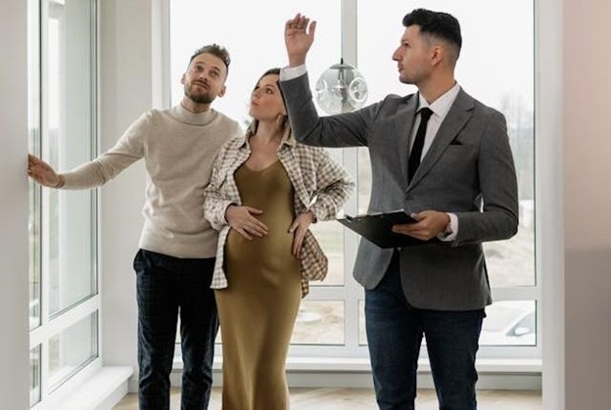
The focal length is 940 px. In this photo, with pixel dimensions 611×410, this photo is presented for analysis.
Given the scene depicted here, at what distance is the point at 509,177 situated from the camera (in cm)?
254

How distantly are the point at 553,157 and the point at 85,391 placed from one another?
2.46 metres

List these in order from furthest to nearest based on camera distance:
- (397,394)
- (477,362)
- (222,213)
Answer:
(477,362)
(222,213)
(397,394)

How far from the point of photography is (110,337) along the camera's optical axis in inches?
188

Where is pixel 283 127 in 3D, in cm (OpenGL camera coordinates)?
(-8, 29, -350)

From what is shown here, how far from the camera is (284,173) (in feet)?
11.3

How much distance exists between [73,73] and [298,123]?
2.07 m

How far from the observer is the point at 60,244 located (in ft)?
13.8

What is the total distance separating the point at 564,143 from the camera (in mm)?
2805

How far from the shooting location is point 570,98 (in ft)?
9.18

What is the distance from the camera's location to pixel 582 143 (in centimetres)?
280

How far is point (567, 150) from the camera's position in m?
2.81

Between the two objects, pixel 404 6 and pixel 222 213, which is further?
pixel 404 6

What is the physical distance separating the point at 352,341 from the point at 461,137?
2608 mm

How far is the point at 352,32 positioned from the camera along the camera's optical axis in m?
4.98

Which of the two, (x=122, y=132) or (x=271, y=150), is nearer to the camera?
(x=271, y=150)

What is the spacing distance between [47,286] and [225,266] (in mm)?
1012

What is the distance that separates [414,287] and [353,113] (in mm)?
567

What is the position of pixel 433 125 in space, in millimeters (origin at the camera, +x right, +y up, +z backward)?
(360, 223, -2635)

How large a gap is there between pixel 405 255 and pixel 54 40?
2.23 metres

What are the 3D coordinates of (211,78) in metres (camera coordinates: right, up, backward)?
(-0.35, 0.47, -3.52)

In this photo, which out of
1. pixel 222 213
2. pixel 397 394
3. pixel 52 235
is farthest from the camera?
pixel 52 235

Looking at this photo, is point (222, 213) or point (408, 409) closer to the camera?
point (408, 409)
